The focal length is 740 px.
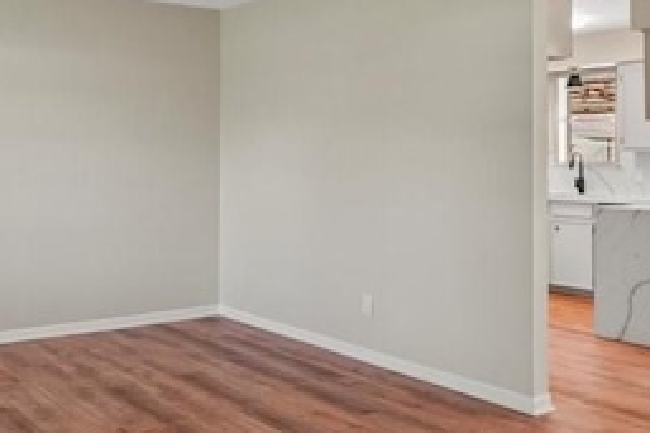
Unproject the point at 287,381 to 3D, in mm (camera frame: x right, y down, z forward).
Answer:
(-251, 971, 4443)

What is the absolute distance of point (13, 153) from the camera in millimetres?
5069

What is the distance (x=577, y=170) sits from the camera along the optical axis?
26.0ft

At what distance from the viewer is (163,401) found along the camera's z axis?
4.00 m

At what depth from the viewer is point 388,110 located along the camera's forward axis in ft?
15.5

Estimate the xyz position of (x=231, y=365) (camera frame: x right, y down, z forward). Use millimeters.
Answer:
(-623, 947, 4727)

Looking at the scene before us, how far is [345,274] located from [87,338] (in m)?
1.97

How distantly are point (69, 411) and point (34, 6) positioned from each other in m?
2.99

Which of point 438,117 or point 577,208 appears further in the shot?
point 577,208

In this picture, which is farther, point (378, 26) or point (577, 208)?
point (577, 208)

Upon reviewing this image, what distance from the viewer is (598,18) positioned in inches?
262

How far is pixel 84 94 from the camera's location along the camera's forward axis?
5.39 metres

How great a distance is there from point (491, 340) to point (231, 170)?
280 centimetres

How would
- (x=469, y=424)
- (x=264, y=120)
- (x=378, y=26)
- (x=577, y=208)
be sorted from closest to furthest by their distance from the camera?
(x=469, y=424)
(x=378, y=26)
(x=264, y=120)
(x=577, y=208)

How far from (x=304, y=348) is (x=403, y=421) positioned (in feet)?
4.97

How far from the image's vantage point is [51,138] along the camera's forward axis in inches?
207

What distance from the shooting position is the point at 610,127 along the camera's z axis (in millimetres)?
7782

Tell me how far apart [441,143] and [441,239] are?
56 cm

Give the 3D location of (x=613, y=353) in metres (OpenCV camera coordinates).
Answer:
(1.93, 0.92, 5.36)

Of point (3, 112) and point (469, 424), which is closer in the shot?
point (469, 424)

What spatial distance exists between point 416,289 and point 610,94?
4.18m

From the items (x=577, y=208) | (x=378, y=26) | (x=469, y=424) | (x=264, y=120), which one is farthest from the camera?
(x=577, y=208)

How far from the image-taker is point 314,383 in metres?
4.41
